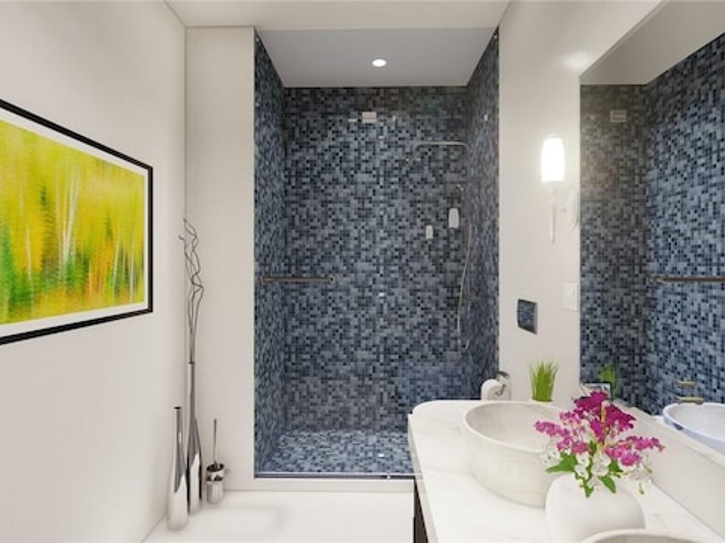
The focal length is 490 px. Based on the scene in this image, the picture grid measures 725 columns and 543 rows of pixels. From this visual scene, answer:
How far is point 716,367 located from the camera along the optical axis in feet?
3.33

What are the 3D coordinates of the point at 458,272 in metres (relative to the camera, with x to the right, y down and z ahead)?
(0.73, 0.01, 3.70)

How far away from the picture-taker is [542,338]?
2000 millimetres

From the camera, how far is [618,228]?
1.43 metres

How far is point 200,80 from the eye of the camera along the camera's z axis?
9.02ft

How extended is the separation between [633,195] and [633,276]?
8.9 inches

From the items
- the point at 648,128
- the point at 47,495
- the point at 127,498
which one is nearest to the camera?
the point at 648,128

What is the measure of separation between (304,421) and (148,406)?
5.25 feet

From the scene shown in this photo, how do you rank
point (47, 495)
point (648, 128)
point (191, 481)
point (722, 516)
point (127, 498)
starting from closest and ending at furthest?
point (722, 516) → point (648, 128) → point (47, 495) → point (127, 498) → point (191, 481)

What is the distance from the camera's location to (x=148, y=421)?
2.30 meters

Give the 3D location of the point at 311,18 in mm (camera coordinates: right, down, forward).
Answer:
(-271, -1356, 2620)

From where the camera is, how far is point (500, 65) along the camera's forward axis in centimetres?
262

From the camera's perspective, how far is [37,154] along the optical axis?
1503 mm

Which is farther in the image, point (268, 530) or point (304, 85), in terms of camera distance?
point (304, 85)

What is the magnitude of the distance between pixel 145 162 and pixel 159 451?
1.42m

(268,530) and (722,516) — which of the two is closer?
(722,516)

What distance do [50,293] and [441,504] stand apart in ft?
4.40

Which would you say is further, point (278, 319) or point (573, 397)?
point (278, 319)

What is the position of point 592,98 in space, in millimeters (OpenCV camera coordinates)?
(738, -554, 1564)

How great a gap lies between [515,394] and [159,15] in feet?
8.34

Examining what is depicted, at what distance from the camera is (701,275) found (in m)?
1.05

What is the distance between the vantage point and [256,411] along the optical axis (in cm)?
279

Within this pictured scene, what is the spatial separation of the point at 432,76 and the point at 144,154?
2.06 metres
